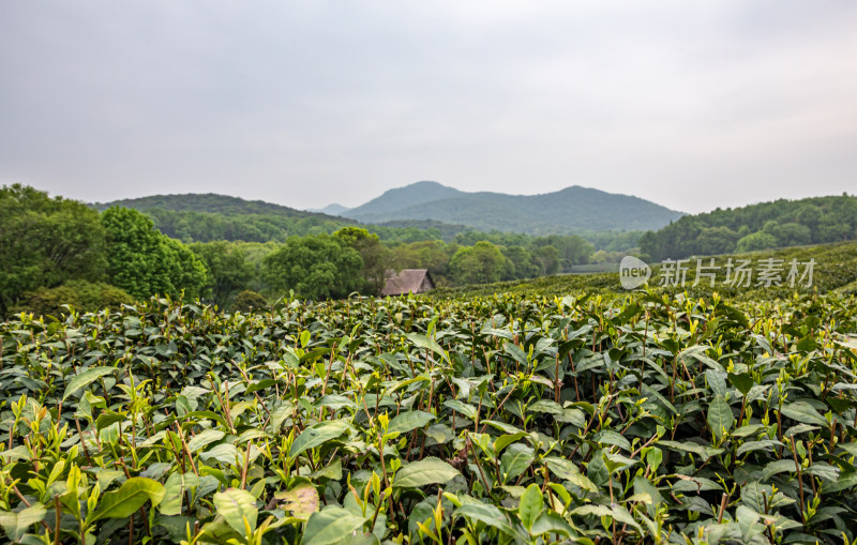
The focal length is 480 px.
The depth of the green tea leaf at (x=424, y=473) is 0.555 m.
The tea plant stem at (x=798, y=479) has a depth from the camera of 0.572 m.
The distance from the camera to the point at (x=576, y=379) is 0.627 m.
From where the picture was taken, the point at (x=769, y=449) is about 0.580 m away.
